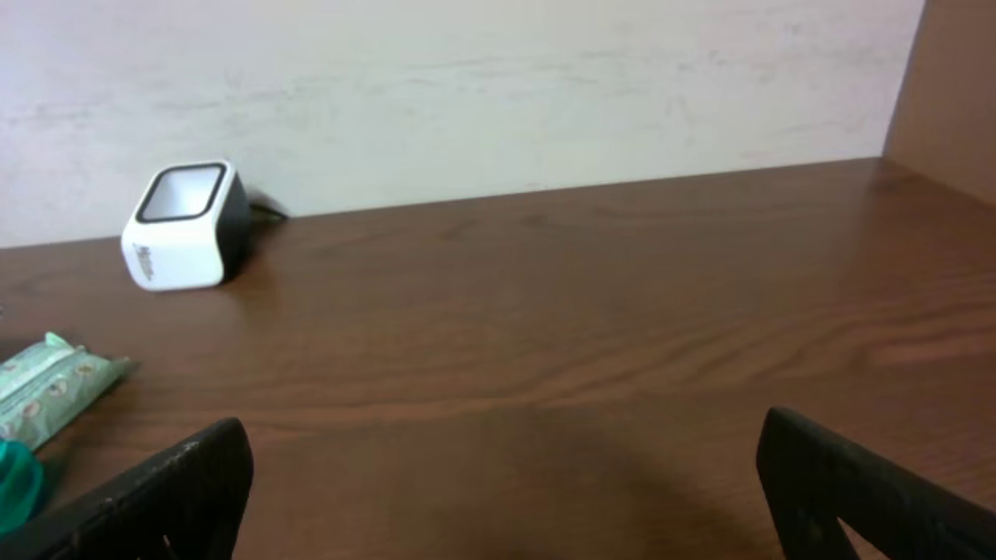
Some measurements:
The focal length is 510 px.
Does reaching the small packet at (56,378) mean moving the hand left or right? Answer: left
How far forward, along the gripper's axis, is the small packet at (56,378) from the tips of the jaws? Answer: 20.4 centimetres
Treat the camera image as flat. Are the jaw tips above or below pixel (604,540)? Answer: above
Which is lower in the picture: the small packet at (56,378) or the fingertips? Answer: the fingertips
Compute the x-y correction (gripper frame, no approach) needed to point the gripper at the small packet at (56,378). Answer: 29.5 centimetres left, 13.0 centimetres down
